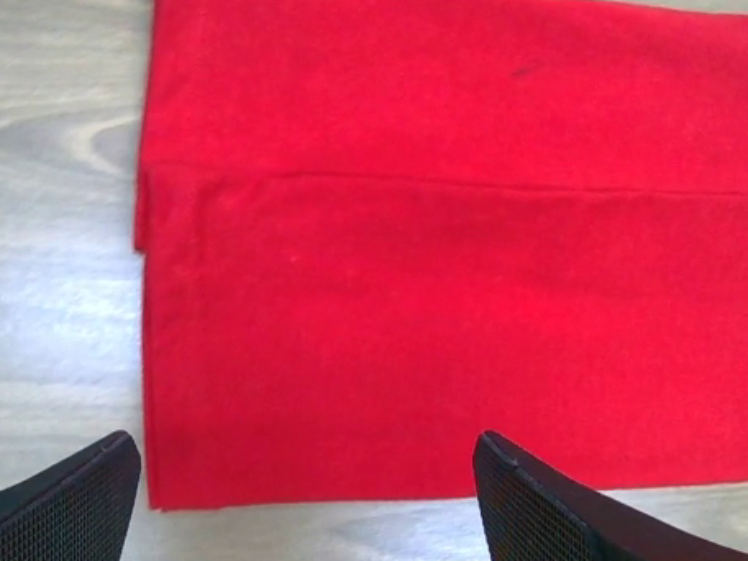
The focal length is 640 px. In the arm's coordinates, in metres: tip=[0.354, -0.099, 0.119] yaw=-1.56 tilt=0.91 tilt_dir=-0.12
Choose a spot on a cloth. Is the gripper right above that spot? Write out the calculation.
Cloth: pixel (443, 210)
Spot straight below the gripper: (269, 422)
Error right in the image ≈ 0.069 m
Error up in the image ≈ 0.084 m
Image right, in the arm's axes = (cos(yaw), sin(yaw)) = (cos(-1.56), sin(-1.56)) = (0.011, -1.000)
Image up, in the arm's axes = (-sin(yaw), cos(yaw)) = (1.000, 0.011)
Move = error right * image right + error up * image up = 0.069 * (0.011, -1.000) + 0.084 * (1.000, 0.011) = (0.085, -0.068) m
Goal = tip + move = (0.354, -0.099) + (0.085, -0.068) = (0.439, -0.167) m
Length of the move = sqrt(0.085^2 + (-0.068)^2) = 0.109 m
Lined up (within 0.02 m)? 0.109 >= 0.02, so no
